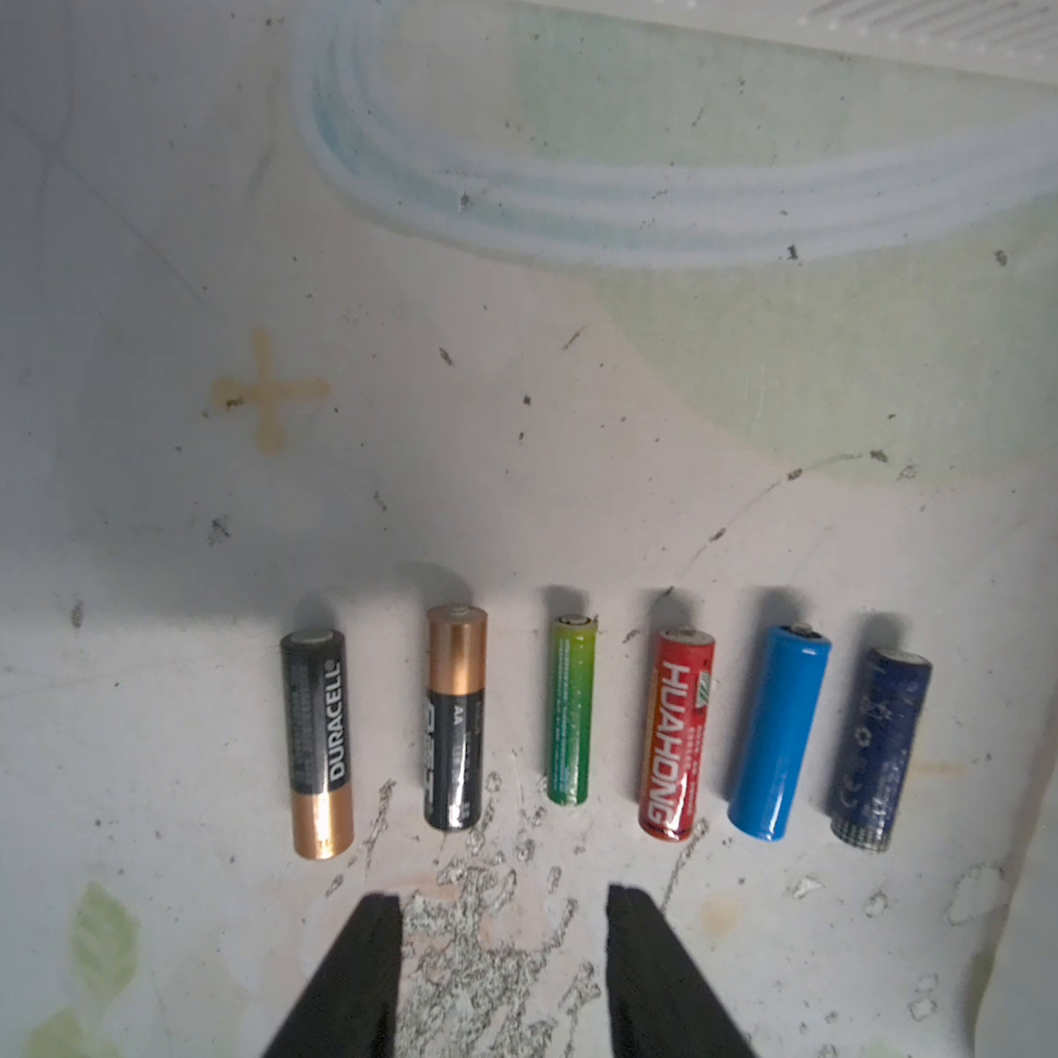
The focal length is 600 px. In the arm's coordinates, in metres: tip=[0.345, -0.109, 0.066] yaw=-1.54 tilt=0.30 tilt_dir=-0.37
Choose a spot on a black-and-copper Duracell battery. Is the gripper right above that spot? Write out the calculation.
Black-and-copper Duracell battery: at (452, 623)
Where the gripper would land: (482, 749)
Gap right in the picture ≈ -0.006 m
Gap up in the picture ≈ 0.028 m
Picture right, in the arm's axes = (cos(yaw), sin(yaw)) = (cos(-1.54), sin(-1.54)) = (0.031, -1.000)
Picture up, in the arm's axes = (-sin(yaw), cos(yaw)) = (1.000, 0.031)
Move = gap right · picture right + gap up · picture up = -0.006 · (0.031, -1.000) + 0.028 · (1.000, 0.031) = (0.028, 0.007) m
Goal = tip + move = (0.345, -0.109) + (0.028, 0.007) = (0.373, -0.102) m
Distance to move = √(0.028² + 0.007²) = 0.029 m
Lined up (within 0.02 m)? 0.029 ≥ 0.02, so no
